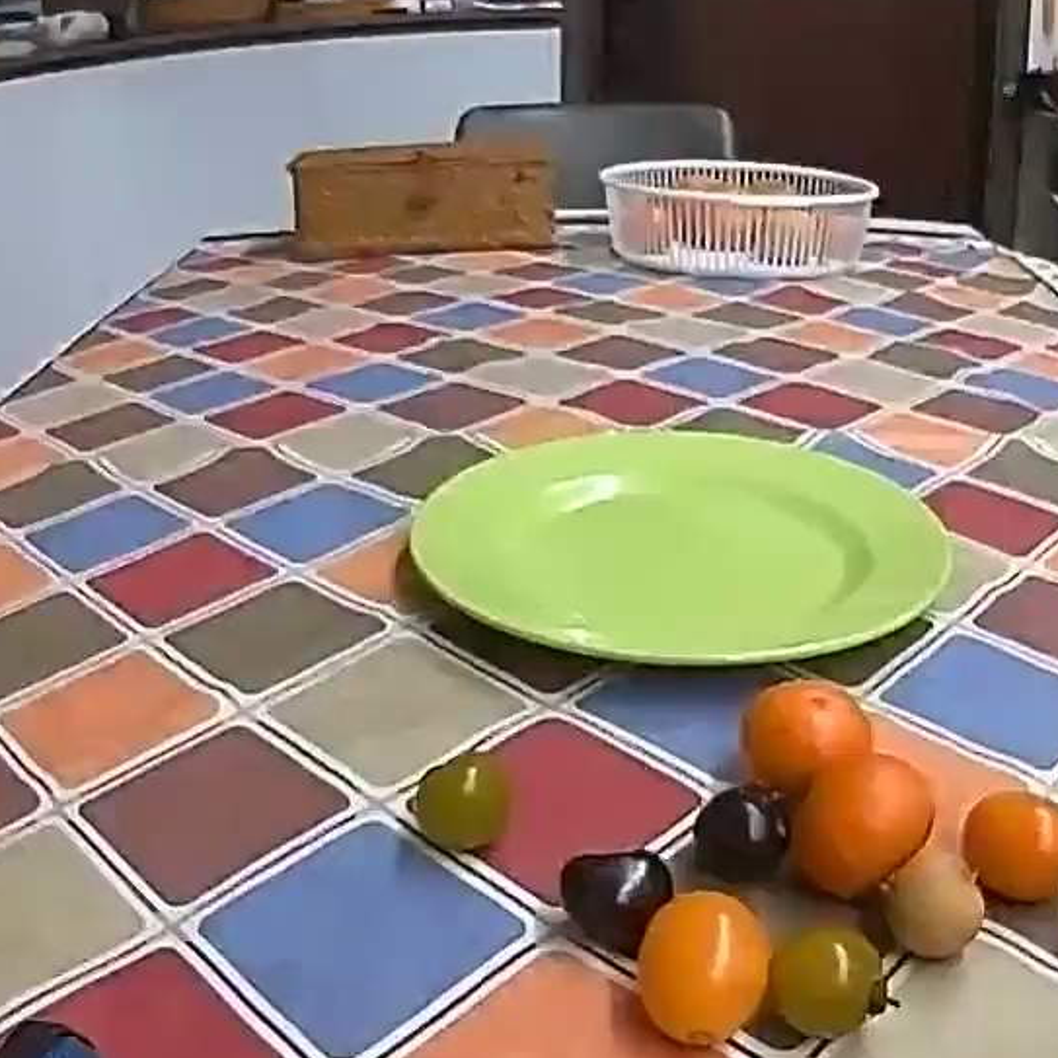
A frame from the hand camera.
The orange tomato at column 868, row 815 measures 42 millimeters across.
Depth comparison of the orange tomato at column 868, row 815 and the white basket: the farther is the white basket.
